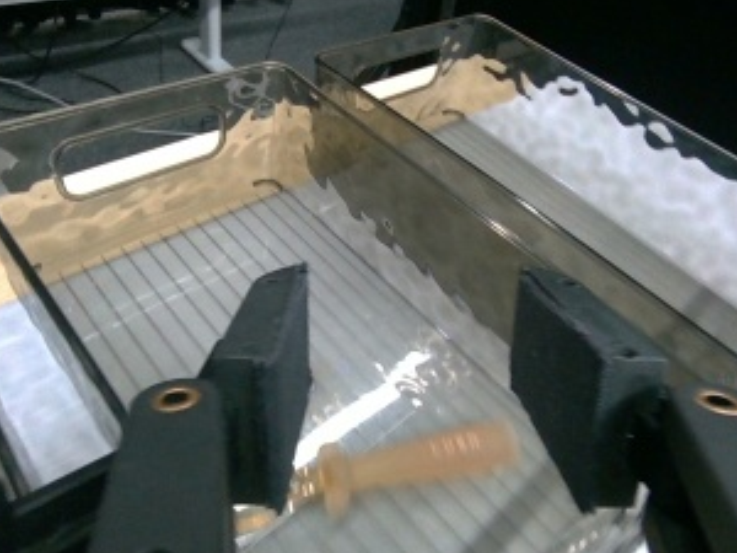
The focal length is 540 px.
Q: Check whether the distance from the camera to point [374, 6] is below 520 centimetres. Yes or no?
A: yes
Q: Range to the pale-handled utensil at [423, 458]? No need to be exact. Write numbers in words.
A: twenty-one centimetres
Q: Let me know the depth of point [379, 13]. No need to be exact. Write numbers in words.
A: two hundred ten centimetres
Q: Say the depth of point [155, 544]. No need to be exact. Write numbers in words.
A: five centimetres
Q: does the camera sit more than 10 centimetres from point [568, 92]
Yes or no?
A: yes
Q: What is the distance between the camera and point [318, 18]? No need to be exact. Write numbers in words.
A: one hundred ninety-seven centimetres
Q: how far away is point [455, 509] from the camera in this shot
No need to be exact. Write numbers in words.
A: twenty-one centimetres
